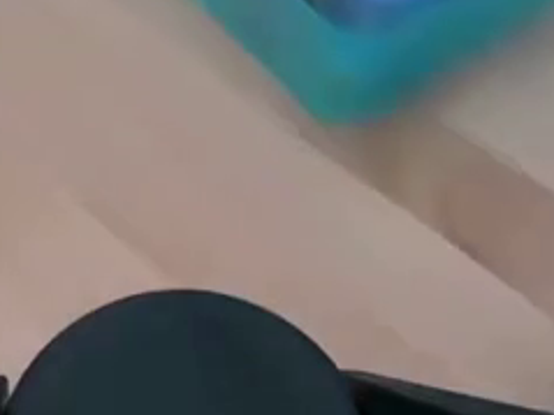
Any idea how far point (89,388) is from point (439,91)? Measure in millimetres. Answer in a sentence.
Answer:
The 3D distance between point (89,388) and point (439,91) comes to 310 millimetres.
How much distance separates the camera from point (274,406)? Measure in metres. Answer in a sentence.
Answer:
The distance from the camera to point (274,406) is 0.091 metres.
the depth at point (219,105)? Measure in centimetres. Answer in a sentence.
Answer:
Looking through the camera, point (219,105) is about 36.7 centimetres away.
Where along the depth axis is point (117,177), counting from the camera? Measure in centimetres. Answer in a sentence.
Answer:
Seen from the camera, point (117,177) lies at a depth of 34.3 centimetres.
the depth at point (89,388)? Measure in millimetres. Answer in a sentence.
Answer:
Measured from the camera, point (89,388) is 87 millimetres away.
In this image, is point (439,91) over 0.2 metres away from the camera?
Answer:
Yep
